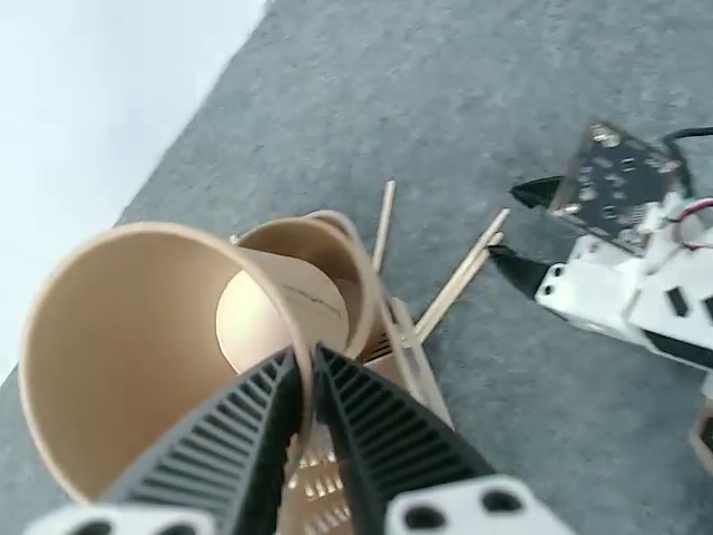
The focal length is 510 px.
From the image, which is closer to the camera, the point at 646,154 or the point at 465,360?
the point at 646,154

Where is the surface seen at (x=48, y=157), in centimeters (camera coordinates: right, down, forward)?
(-25.6, -9.0, 44.2)

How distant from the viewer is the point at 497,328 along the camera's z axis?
0.35 metres

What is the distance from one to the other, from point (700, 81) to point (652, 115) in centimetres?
3.9

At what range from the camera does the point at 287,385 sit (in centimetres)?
11.4

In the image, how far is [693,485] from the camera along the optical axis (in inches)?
11.40

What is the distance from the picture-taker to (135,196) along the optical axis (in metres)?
0.52

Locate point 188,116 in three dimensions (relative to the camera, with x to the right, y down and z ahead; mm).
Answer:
(-160, -149, 523)

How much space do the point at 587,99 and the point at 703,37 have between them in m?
0.09

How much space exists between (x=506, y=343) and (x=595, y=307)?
91mm

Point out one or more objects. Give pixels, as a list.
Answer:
- paper cup [135, 336]

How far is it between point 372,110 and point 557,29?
0.528 feet

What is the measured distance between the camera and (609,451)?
308mm

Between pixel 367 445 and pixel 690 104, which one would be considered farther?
pixel 690 104

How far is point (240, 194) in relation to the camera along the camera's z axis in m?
0.47

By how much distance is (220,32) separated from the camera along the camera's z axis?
1.656ft

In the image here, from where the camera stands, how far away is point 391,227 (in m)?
0.41
